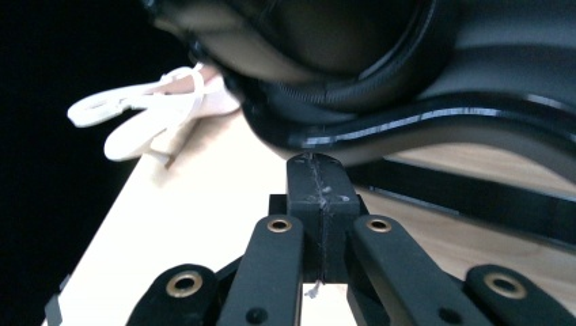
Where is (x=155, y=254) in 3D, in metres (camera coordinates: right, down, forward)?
(-0.142, 0.099, 0.318)

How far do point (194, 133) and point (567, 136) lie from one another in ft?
1.129

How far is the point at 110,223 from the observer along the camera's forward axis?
38.0 cm

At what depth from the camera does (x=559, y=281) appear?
159 millimetres

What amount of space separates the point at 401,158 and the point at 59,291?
0.450 m

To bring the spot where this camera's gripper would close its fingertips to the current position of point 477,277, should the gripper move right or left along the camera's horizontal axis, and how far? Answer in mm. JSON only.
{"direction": "right", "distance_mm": 27}

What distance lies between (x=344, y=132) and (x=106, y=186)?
0.460 metres

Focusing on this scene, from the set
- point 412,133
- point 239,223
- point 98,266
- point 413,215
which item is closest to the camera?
point 412,133

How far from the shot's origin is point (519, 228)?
0.168 metres

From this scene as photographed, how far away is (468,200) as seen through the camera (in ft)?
0.611

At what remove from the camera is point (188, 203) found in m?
0.325

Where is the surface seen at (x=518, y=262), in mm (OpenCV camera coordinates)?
(134, 58, 170)

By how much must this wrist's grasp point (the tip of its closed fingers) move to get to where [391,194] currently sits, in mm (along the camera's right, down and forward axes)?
(67, 17, 102)

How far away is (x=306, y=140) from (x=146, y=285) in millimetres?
271

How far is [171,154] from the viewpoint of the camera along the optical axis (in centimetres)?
37.6

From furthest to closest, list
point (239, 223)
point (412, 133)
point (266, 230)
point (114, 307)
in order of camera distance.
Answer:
1. point (114, 307)
2. point (239, 223)
3. point (412, 133)
4. point (266, 230)

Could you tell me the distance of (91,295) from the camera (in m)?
0.342

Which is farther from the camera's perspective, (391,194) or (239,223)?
(239,223)

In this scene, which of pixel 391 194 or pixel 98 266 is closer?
pixel 391 194

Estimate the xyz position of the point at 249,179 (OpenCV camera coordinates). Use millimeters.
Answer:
(-38, 17, 295)

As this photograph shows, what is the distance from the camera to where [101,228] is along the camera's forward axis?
1.271ft

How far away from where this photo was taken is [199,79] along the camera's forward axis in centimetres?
29.9

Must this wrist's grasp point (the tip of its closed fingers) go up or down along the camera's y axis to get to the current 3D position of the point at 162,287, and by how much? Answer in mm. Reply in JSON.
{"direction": "down", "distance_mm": 17}

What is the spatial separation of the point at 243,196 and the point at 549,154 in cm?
23.4

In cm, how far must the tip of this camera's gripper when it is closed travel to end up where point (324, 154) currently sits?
1.8

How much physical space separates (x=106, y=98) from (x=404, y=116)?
288 mm

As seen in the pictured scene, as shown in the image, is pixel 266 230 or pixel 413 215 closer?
pixel 266 230
